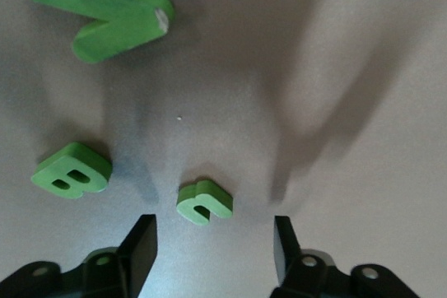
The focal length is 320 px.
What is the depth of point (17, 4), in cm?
9.2
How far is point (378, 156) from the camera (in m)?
0.137
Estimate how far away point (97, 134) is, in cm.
12.9
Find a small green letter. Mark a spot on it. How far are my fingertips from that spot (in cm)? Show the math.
Where the fingertips would meet: pixel (213, 244), depth ≈ 16.4 cm
Small green letter: pixel (203, 202), depth ≈ 14.8 cm
Forward = object depth - fingertip depth = 14.8 - 16.4 = -1.6 cm
Right of the fingertips ≈ -0.4 cm
Down from the fingertips ≈ -2.6 cm
Total distance = sqrt(forward^2 + right^2 + down^2) = sqrt((-1.6)^2 + (-0.4)^2 + (-2.6)^2) = 3.1 cm
